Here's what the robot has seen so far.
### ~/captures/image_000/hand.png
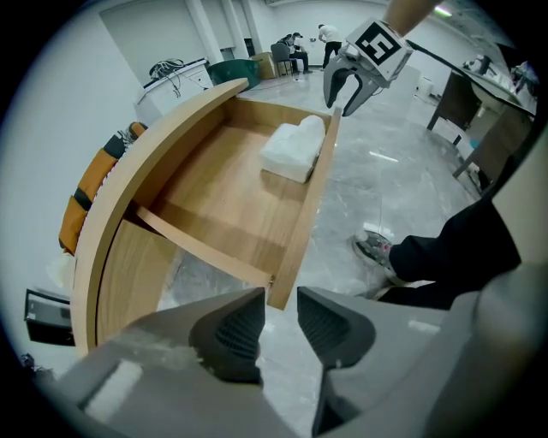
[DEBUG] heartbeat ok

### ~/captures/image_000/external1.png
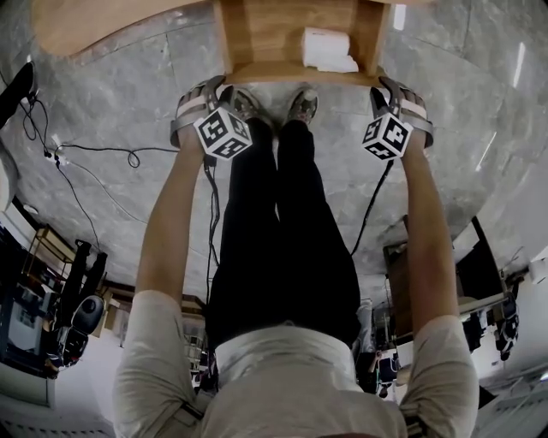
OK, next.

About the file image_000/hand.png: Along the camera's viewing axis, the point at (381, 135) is 0.668 m out.
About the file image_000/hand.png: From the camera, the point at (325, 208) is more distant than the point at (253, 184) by 0.304 m.
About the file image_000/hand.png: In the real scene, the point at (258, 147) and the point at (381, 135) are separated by 1.004 m, point to point.
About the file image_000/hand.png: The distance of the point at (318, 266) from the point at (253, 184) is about 0.361 m.
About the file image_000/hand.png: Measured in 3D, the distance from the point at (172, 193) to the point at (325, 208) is 0.509 m.
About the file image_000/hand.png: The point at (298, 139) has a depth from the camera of 0.185 m.
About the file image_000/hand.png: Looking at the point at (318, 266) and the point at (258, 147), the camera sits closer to the point at (258, 147).
